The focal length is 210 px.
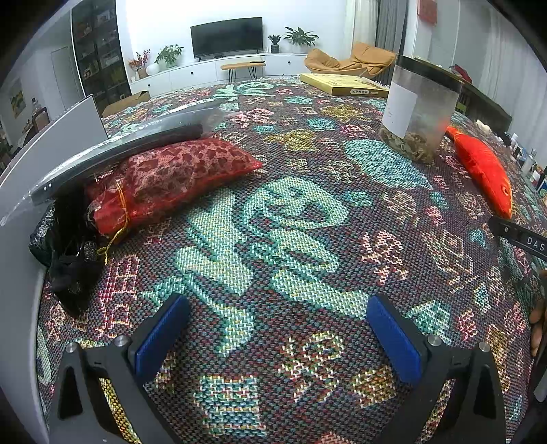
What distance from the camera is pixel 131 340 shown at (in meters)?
0.06

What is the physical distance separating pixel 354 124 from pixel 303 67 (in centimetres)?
264.4

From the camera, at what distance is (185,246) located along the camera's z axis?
0.433ft

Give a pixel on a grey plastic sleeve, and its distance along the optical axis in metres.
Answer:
(130, 143), 0.118 metres

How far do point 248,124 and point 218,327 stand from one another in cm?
23.4

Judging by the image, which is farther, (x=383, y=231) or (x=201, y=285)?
(x=383, y=231)

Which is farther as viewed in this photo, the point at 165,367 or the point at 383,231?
the point at 383,231

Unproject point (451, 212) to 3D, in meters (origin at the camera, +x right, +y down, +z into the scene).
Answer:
(0.171, -0.022, 0.153)

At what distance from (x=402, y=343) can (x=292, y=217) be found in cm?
10.6

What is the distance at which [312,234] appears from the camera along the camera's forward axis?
138mm

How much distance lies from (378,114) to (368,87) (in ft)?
0.49

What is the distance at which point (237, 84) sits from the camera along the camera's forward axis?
37.4cm

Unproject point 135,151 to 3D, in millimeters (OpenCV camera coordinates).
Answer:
(-105, -62, 123)

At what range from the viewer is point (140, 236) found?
0.448ft

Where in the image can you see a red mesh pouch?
[168,178]

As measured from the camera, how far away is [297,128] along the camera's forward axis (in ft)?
0.76

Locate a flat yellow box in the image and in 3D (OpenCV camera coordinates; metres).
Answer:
(342, 85), at (0.131, -0.295, 0.326)

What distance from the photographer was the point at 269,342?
9.8 centimetres

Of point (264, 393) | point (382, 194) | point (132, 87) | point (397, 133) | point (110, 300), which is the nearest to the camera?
point (264, 393)

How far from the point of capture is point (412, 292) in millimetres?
112
